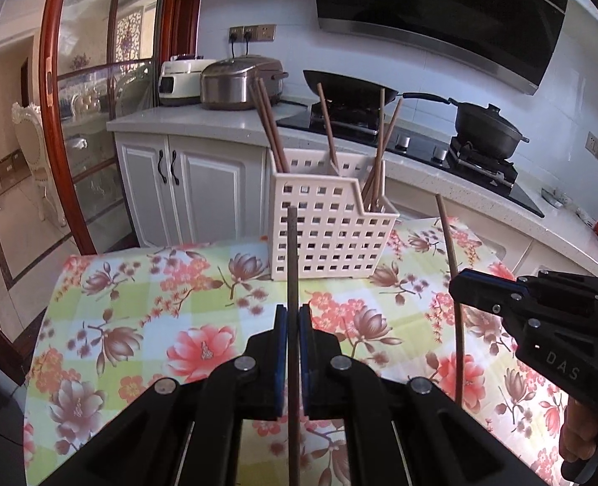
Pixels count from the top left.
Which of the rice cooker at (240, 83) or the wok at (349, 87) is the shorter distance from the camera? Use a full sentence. Of the wok at (349, 87) and the rice cooker at (240, 83), the one nearer the lens is the wok.
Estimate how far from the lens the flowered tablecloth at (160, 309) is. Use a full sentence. The depth of the flowered tablecloth at (160, 309) is 0.265 metres.
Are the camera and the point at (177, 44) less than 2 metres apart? Yes.
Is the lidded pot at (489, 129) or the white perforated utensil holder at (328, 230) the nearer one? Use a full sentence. Of the lidded pot at (489, 129) and the white perforated utensil holder at (328, 230), nearest the camera position is the white perforated utensil holder.
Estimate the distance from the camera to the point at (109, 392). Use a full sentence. In this image, the depth of the point at (109, 392) is roughly 0.171 metres.
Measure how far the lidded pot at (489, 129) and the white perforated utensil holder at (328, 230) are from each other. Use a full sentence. As the crow flies, the lidded pot at (489, 129) to the white perforated utensil holder at (328, 230) is 0.636 metres.
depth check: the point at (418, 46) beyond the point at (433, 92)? No.
